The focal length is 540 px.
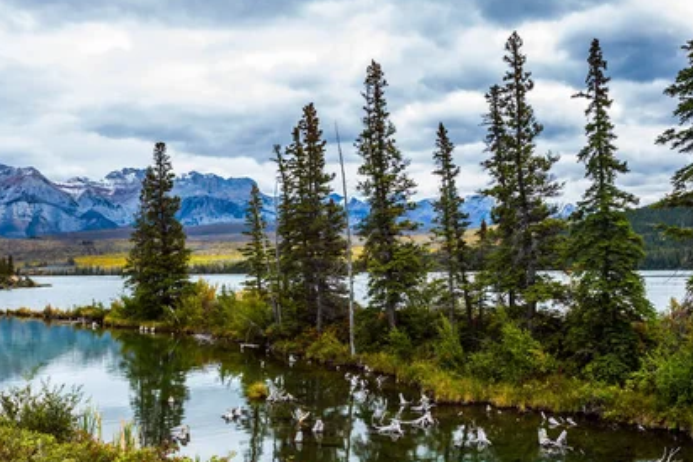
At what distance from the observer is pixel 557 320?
85.4 feet

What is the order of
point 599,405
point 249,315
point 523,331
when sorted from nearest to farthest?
point 599,405 < point 523,331 < point 249,315

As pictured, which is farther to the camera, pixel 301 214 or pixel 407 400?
pixel 301 214

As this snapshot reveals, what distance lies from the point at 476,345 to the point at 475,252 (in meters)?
4.94

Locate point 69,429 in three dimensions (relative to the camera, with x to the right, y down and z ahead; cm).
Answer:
(-693, 498, 1350)

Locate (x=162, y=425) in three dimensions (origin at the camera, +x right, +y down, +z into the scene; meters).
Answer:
(-6.58, 6.99, 19.23)

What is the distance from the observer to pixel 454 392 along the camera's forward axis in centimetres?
2323

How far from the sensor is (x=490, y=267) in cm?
2741

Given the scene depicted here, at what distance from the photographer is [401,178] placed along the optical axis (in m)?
31.6

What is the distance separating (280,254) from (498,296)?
1894 cm

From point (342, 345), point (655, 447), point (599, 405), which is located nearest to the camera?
point (655, 447)

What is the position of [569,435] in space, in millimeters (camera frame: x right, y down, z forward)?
(7580, 6991, 18207)

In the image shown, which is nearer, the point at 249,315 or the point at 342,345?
the point at 342,345

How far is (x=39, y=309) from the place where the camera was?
63965 millimetres

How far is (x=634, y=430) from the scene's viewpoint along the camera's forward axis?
18.6m

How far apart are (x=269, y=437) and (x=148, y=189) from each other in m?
38.1

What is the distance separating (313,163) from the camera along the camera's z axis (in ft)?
125

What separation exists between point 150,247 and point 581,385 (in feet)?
132

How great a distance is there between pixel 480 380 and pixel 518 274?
552cm

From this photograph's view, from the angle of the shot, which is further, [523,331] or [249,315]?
[249,315]

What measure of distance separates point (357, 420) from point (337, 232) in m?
18.8

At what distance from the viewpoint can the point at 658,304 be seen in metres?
48.3

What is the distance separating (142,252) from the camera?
51928mm
